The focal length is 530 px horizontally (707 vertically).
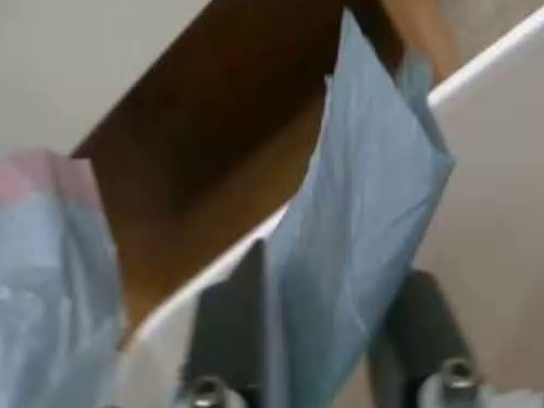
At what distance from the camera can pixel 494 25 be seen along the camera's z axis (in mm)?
604

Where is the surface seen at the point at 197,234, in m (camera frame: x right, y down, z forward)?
(-0.094, 0.029, 0.675)

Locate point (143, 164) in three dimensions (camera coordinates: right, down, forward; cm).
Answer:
(-18.1, -4.2, 75.1)

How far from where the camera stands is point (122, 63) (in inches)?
16.54

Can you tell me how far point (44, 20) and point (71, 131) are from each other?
0.078 m

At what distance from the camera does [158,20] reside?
0.402 meters

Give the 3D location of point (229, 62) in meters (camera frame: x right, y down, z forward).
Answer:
(-0.061, -0.152, 0.766)

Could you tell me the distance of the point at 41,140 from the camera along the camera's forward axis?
452 millimetres

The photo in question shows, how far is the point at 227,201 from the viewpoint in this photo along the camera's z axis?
66.2 centimetres

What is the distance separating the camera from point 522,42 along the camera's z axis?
198 millimetres

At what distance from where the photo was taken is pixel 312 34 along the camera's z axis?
2.366ft

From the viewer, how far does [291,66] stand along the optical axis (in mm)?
713

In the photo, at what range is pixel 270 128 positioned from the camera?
674 mm
